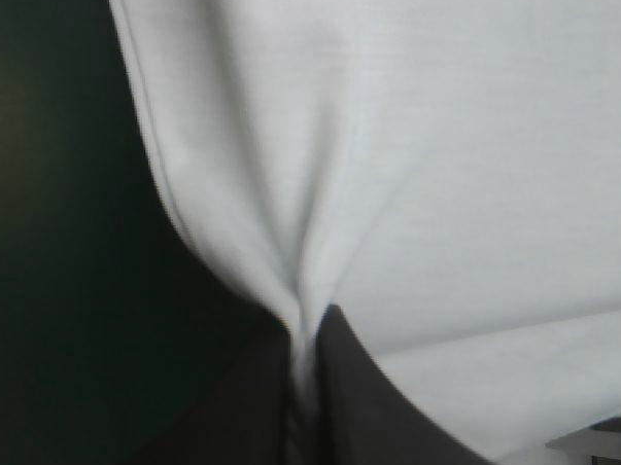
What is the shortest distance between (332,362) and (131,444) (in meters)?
0.107

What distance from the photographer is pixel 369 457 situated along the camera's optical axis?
6.4 cm

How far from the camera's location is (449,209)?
0.157m

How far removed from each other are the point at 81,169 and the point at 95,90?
2.1 centimetres

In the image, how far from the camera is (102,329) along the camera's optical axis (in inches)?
5.96

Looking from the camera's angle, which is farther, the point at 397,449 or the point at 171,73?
the point at 171,73

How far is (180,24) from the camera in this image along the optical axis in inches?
4.74

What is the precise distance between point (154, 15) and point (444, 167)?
91 mm

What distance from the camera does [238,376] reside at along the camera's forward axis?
0.086 m

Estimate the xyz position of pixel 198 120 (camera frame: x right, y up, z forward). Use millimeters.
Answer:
(-28, 28, 124)

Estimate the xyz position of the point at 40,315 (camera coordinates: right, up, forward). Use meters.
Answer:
(-0.077, -0.024, 0.147)

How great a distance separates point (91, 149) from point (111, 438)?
93 millimetres

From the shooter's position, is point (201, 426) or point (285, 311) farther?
point (285, 311)

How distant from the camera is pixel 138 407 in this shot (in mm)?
162

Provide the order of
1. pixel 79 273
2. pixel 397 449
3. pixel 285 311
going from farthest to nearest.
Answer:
pixel 79 273
pixel 285 311
pixel 397 449

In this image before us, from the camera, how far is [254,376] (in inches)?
3.38

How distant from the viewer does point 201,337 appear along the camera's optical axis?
0.159 m

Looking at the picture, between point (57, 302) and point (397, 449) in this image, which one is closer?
point (397, 449)

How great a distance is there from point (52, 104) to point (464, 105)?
0.114 metres

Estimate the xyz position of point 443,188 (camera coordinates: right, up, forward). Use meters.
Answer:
(0.040, 0.013, 0.155)

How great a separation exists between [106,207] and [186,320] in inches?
1.65

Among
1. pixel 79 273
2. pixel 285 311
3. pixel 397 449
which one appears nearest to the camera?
pixel 397 449

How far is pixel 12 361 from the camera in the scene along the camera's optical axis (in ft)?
0.492
